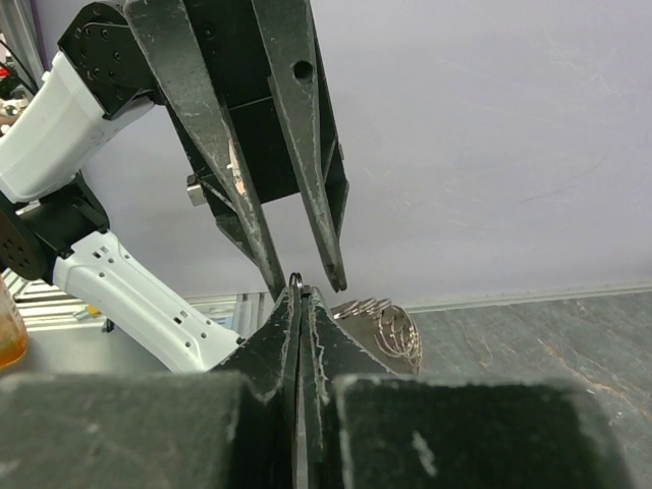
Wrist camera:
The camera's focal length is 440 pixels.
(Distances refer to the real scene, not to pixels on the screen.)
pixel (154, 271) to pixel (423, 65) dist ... 532 millimeters
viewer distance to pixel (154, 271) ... 740 millimeters
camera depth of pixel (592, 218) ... 751 millimeters
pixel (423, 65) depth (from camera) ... 607 millimeters
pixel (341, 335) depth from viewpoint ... 101 millimeters
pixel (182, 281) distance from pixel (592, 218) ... 701 millimeters
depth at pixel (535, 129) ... 666 millimeters
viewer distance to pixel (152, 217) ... 687 millimeters
